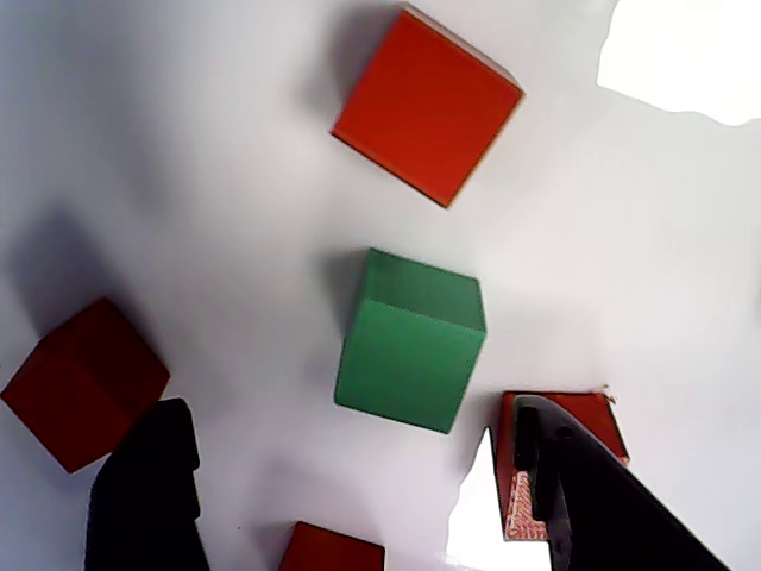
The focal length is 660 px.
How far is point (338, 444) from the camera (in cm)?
13.3
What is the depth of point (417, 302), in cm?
10.7
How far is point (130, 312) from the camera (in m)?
0.122
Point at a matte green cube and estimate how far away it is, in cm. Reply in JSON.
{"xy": [416, 336], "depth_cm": 10.5}
